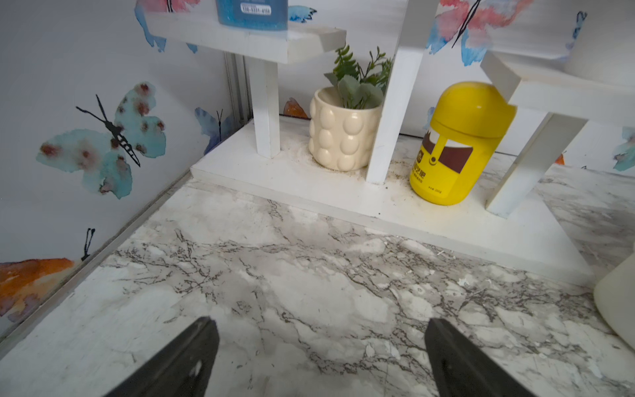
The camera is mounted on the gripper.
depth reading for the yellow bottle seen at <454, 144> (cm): 23.0
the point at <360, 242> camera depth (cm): 24.5
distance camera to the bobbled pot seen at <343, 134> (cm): 27.5
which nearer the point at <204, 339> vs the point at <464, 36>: point at <204, 339>
